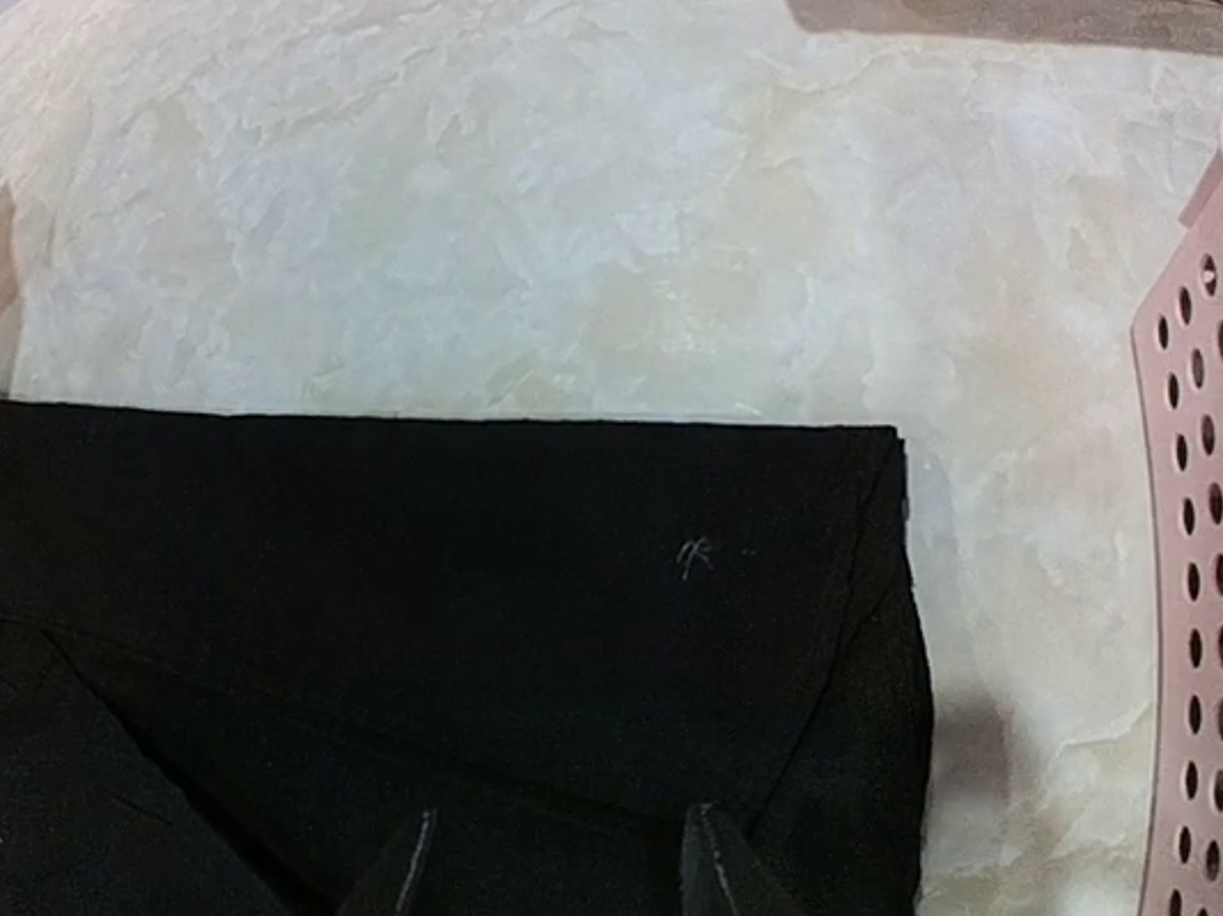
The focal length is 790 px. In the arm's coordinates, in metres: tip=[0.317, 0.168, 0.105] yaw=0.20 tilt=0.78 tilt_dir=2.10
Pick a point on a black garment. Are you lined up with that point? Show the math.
Black garment: at (161, 664)
Spot straight below the gripper: (675, 768)
Gap right in the image ≈ -0.164 m
Gap up in the image ≈ 0.024 m
Image right, in the arm's axes = (cos(yaw), sin(yaw)) = (cos(0.20), sin(0.20)) = (0.980, 0.199)
Image up, in the arm's axes = (-sin(yaw), cos(yaw)) = (-0.199, 0.980)
Move = gap right · image right + gap up · image up = -0.164 · (0.980, 0.199) + 0.024 · (-0.199, 0.980) = (-0.165, -0.009) m
Target = tip + move = (0.317, 0.168) + (-0.165, -0.009) = (0.152, 0.159) m
Distance to move = √((-0.165)² + (-0.009)²) = 0.165 m
Lined up (within 0.02 m)? 0.165 ≥ 0.02, so no
